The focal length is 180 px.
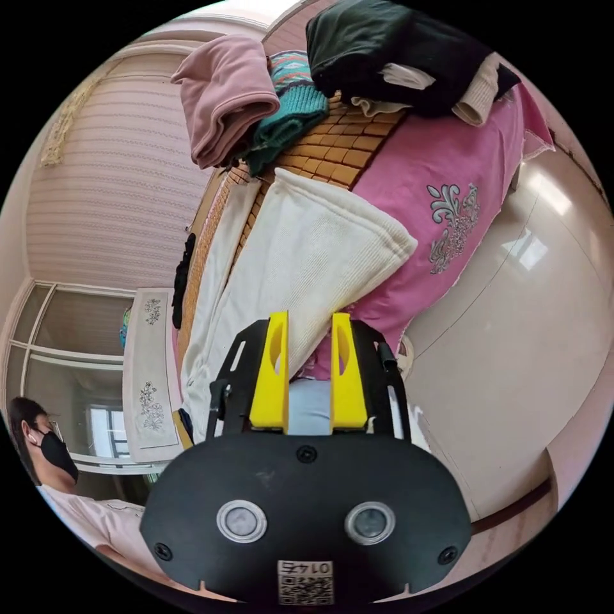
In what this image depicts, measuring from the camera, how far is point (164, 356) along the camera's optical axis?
59.27 inches

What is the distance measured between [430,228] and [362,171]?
11.2cm

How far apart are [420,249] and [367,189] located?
3.84 inches

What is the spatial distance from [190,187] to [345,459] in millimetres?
2452

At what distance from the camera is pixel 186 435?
0.805 metres

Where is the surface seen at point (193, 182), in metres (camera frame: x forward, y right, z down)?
(1.438, -1.297, -1.479)

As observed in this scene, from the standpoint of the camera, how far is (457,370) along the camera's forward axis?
555 millimetres

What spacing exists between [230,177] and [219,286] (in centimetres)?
63.9

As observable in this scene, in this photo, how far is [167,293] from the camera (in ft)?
6.683

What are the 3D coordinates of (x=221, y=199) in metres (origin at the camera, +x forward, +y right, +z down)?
(0.711, -0.426, -0.559)

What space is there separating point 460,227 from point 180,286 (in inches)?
68.41

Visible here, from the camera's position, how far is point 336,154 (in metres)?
0.205

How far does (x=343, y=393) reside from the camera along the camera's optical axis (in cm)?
6.9

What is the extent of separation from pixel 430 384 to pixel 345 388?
2.617ft

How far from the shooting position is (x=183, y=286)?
1.287 metres

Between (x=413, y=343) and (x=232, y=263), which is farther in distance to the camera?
(x=413, y=343)

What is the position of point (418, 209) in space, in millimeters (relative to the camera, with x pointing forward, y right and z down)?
(163, 126, -121)

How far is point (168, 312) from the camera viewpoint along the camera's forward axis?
73.64 inches

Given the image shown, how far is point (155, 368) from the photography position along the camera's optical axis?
4.479 feet

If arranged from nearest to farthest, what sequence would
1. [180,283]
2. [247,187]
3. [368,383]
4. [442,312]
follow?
[368,383] < [247,187] < [442,312] < [180,283]

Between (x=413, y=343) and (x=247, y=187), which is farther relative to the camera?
(x=413, y=343)

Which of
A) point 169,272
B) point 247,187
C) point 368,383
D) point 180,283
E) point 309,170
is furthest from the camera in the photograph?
point 169,272

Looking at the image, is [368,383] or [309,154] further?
[309,154]
